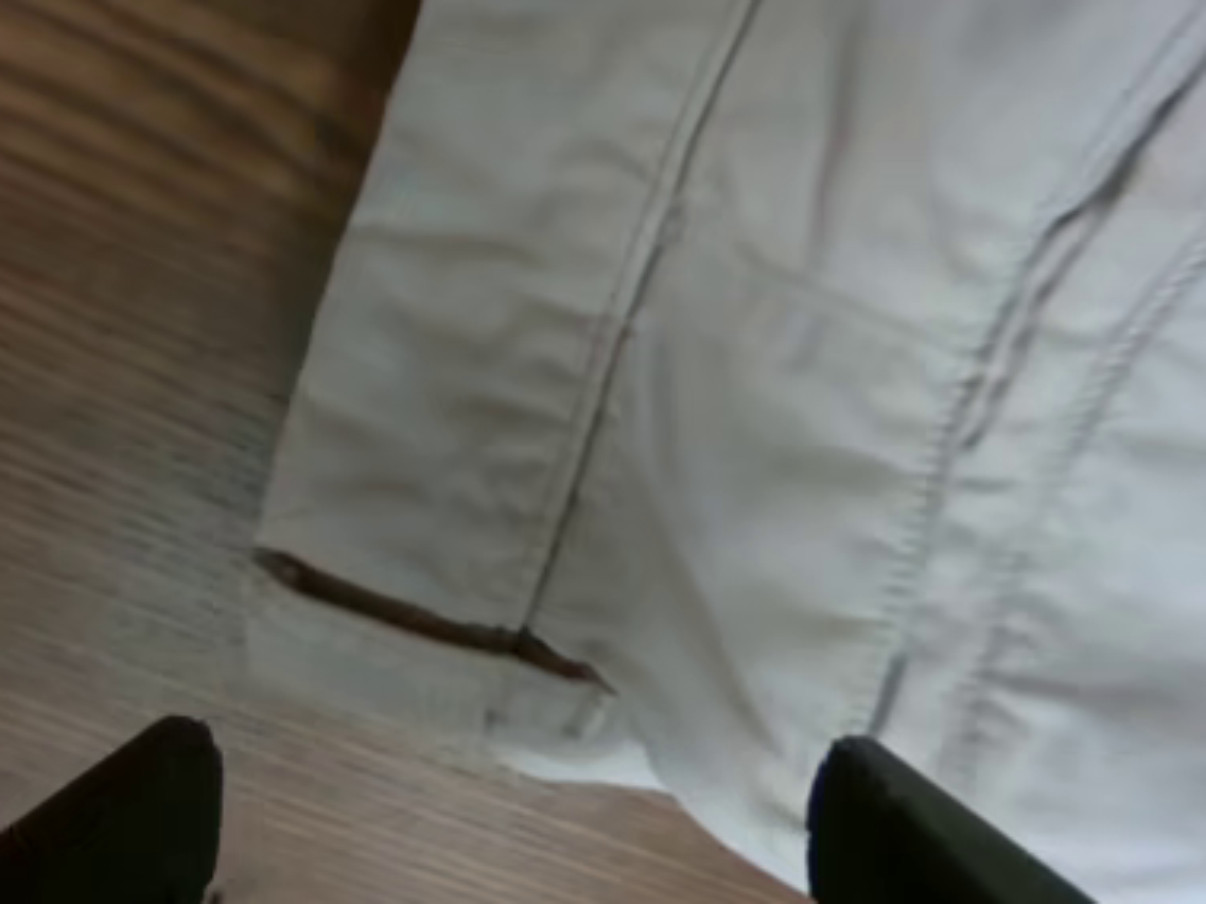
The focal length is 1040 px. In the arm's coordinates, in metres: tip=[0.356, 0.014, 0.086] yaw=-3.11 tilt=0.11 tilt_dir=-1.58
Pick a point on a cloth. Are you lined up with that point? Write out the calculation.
Cloth: pixel (918, 377)
Where the gripper would land: (517, 445)
Gap right in the picture ≈ 0.065 m
Gap up in the picture ≈ 0.014 m
Picture right, in the arm's axes = (cos(yaw), sin(yaw)) = (cos(-3.11), sin(-3.11)) = (-1.000, -0.032)
Picture up, in the arm's axes = (-sin(yaw), cos(yaw)) = (0.032, -1.000)
Move = gap right * picture right + gap up * picture up = 0.065 * (-1.000, -0.032) + 0.014 * (0.032, -1.000) = (-0.065, -0.016) m
Goal = tip + move = (0.356, 0.014) + (-0.065, -0.016) = (0.291, -0.002) m
Distance to move = sqrt((-0.065)^2 + (-0.016)^2) = 0.067 m
Lined up (within 0.02 m)? 0.067 >= 0.02, so no
